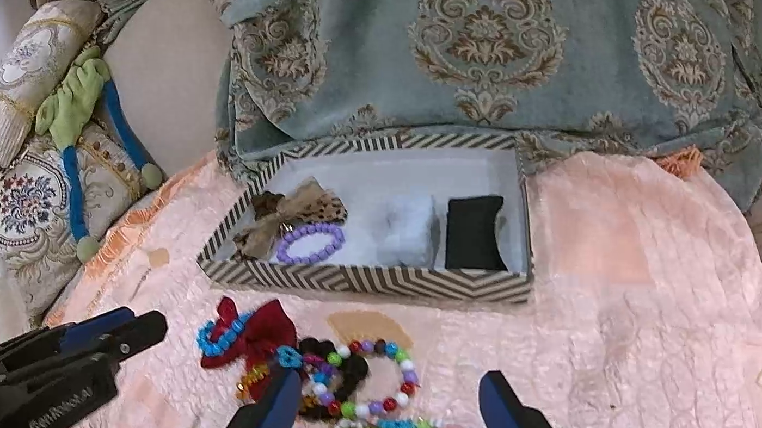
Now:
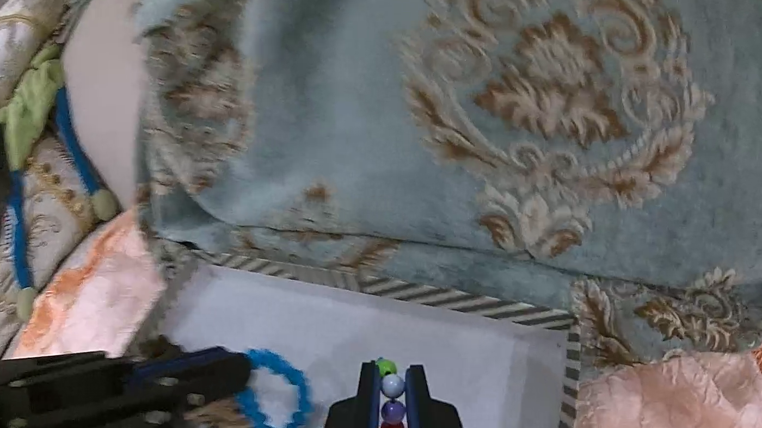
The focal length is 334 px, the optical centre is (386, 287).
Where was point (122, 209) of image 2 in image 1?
[167, 179]
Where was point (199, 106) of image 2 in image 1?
[277, 69]
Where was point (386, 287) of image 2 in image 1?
[414, 140]
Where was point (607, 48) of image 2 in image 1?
[508, 18]
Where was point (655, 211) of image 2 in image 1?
[549, 89]
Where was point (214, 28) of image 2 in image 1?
[287, 21]
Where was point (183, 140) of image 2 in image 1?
[269, 88]
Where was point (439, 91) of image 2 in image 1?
[429, 49]
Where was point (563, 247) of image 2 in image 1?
[503, 113]
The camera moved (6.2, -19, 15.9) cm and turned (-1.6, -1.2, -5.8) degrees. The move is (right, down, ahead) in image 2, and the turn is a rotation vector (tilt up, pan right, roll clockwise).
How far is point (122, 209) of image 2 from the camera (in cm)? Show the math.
Same point in image 1: (167, 179)
Lens distortion: too large to triangulate
Estimated depth: about 57.6 cm
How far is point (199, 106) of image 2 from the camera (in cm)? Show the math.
Same point in image 1: (277, 69)
Lens distortion: too large to triangulate
Estimated depth: about 26.1 cm
